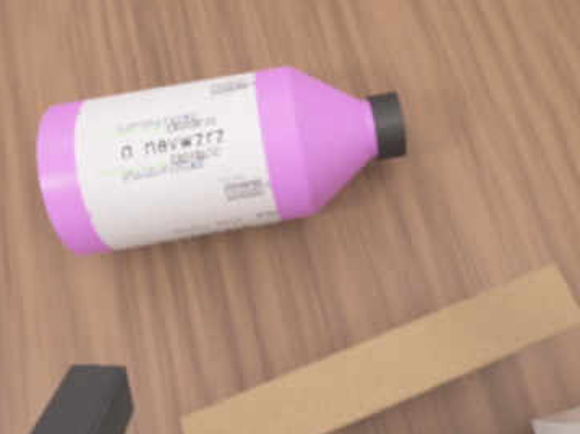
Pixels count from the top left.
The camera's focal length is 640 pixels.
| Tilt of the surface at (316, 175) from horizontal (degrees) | 61 |
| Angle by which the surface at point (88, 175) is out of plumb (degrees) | 68 |
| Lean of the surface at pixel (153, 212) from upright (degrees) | 33 |
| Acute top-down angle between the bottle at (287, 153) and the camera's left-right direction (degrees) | 8 |
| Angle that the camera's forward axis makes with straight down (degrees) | 17 |
